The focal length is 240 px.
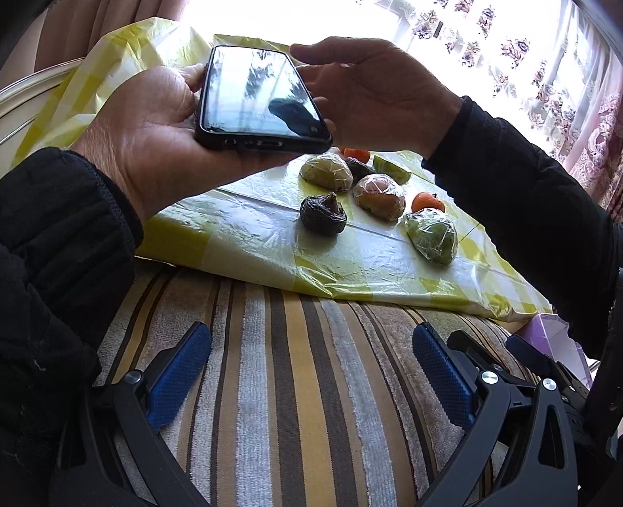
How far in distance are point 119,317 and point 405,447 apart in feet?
0.517

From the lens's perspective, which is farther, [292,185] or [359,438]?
[292,185]

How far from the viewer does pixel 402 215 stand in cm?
27.9

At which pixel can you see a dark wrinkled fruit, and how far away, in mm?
(323,214), 186 mm

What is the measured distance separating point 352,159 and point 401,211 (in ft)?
0.285

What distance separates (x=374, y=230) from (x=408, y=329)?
0.111 metres

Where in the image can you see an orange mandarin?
(428, 202)

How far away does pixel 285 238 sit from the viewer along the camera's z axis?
18.1cm

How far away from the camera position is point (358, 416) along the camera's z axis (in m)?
0.095

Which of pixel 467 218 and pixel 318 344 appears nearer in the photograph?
pixel 318 344

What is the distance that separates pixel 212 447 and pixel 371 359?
0.093 m

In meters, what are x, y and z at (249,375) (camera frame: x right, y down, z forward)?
(-0.029, 0.055, 0.100)

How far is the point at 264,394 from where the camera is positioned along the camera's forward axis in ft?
0.308

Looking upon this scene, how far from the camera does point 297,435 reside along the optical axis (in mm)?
82

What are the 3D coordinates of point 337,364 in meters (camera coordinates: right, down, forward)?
(0.013, 0.057, 0.116)

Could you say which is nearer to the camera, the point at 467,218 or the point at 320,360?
the point at 320,360

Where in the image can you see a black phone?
[260,98]

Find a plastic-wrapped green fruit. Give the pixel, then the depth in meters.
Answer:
[432, 237], 0.222 meters

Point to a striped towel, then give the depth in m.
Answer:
(295,372), 0.108 m

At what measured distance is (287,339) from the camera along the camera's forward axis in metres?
0.121

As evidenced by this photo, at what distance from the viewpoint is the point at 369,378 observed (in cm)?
11.4

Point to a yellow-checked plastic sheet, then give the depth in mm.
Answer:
[252, 233], 167 mm

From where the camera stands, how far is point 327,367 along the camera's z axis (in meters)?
0.114
